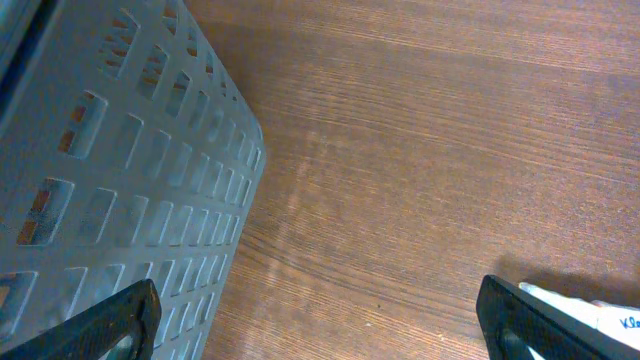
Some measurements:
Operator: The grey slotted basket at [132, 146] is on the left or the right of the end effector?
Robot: Left.
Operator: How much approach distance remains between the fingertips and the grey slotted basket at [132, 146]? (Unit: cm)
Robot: Approximately 7.7 cm.
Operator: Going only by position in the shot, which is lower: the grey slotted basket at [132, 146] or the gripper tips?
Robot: The gripper tips.
